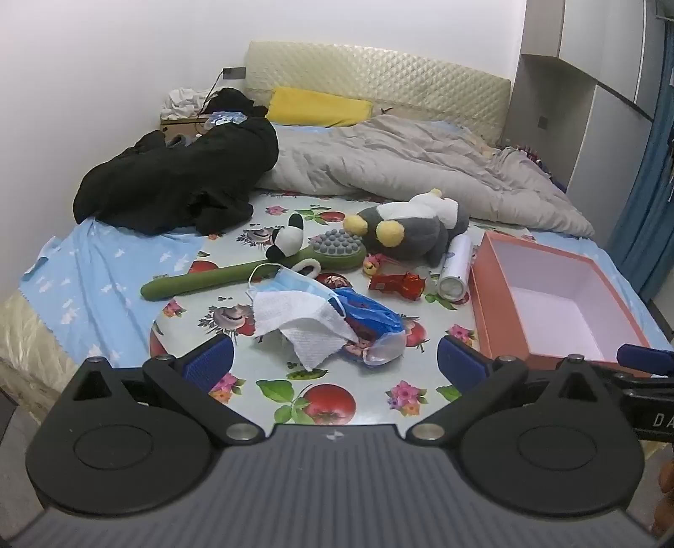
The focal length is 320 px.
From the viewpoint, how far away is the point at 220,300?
1.716ft

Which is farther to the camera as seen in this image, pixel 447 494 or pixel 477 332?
pixel 477 332

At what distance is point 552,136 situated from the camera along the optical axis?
181.7 cm

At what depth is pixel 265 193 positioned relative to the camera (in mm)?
895

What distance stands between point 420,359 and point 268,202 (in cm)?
59.9

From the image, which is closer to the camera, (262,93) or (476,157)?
(476,157)

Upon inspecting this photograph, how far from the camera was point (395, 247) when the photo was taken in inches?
24.46

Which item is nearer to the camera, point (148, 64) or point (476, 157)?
point (476, 157)

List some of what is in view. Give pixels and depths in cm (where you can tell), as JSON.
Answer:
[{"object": "blue curtain", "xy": [649, 177]}, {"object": "fruit-and-flower printed cloth", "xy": [337, 405], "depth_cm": 38.5}, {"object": "rumpled grey duvet", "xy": [400, 169], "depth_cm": 89.5}, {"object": "plain white wall", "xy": [105, 63], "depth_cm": 96.3}, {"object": "cream quilted headboard", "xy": [379, 80], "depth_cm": 182.7}, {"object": "light blue sheet", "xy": [97, 270], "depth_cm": 53.3}]

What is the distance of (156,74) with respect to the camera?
55.09 inches

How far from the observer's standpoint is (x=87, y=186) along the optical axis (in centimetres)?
67.2

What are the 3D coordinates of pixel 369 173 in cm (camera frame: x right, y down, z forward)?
(9.7, -25.9, 87.8)

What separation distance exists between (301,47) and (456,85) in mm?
1064

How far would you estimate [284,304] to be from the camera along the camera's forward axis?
450 mm

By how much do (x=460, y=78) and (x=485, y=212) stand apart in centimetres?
145.1

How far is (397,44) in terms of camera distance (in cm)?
172.5

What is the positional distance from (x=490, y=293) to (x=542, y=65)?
2216 mm

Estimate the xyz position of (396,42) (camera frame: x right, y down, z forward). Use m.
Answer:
(0.410, -1.496, 1.719)
